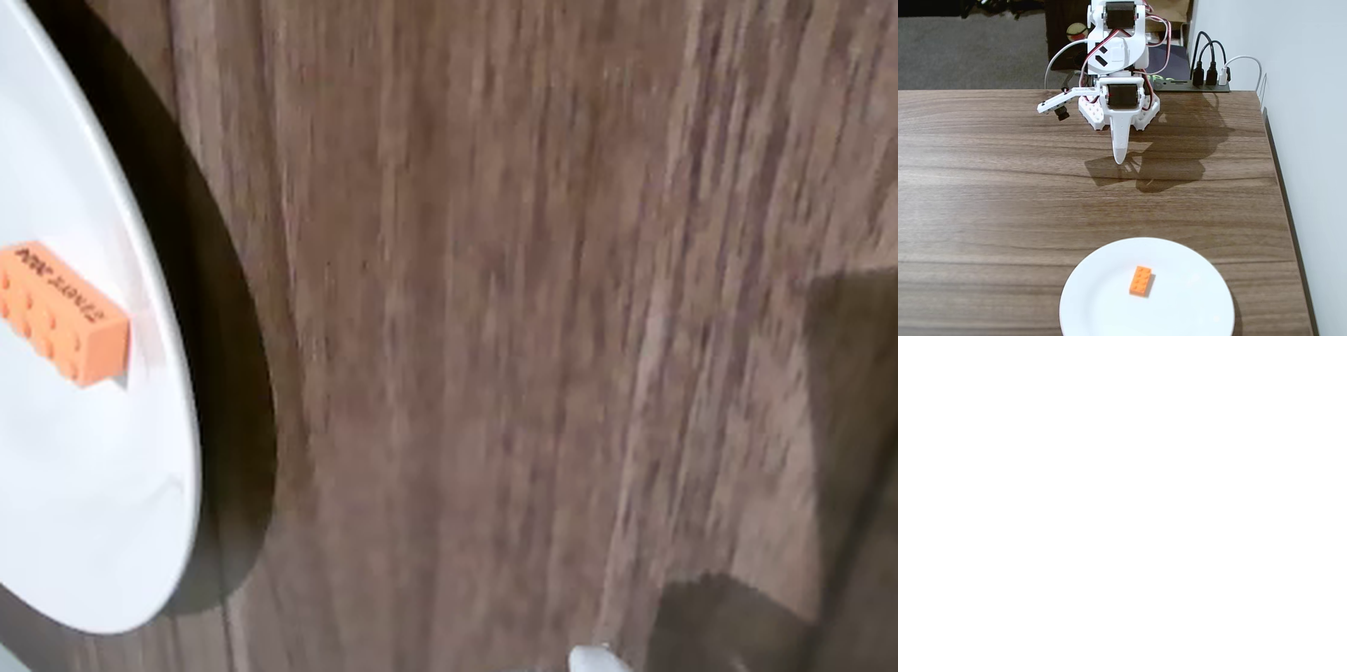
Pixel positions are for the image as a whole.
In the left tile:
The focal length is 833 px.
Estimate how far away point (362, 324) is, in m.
0.16
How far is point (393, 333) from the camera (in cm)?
15.3
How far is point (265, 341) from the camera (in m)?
0.18
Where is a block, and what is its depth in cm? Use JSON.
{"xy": [56, 311], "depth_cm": 19.4}
